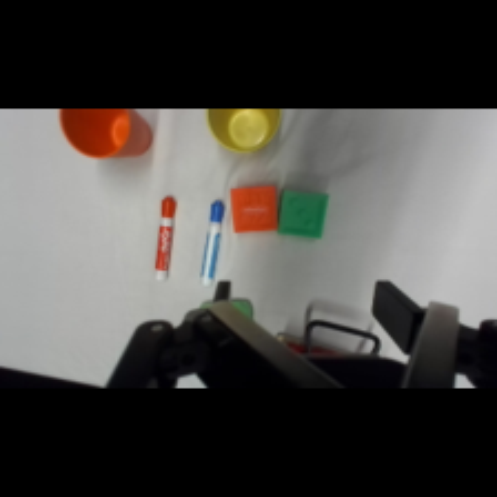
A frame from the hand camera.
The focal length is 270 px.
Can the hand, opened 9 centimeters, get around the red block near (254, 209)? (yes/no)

yes

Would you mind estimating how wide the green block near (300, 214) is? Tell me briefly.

5.6 centimeters or so.

